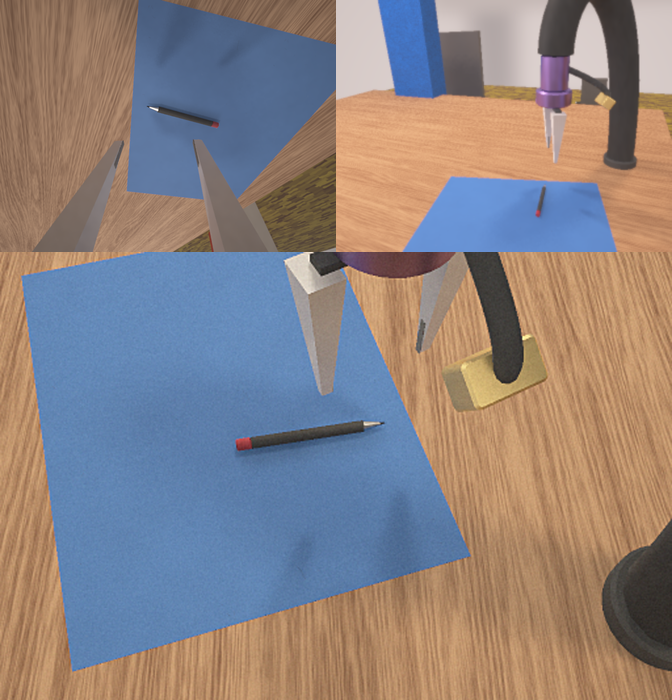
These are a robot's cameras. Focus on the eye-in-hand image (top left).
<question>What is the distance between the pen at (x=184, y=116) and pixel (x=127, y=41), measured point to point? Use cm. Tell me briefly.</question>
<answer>The straight-line distance between the pen at (x=184, y=116) and pixel (x=127, y=41) is 13.1 cm.</answer>
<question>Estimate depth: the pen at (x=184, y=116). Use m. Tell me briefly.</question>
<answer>In this image, the depth of the pen at (x=184, y=116) is roughly 0.243 m.</answer>
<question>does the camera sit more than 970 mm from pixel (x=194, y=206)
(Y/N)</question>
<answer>N.</answer>
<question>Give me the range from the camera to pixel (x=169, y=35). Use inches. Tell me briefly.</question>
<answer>From the lens, pixel (x=169, y=35) is about 7.2 in away.</answer>
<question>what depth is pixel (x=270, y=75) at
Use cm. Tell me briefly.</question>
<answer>The depth of pixel (x=270, y=75) is 21.2 cm.</answer>
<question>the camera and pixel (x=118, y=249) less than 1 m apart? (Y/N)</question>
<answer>Y.</answer>
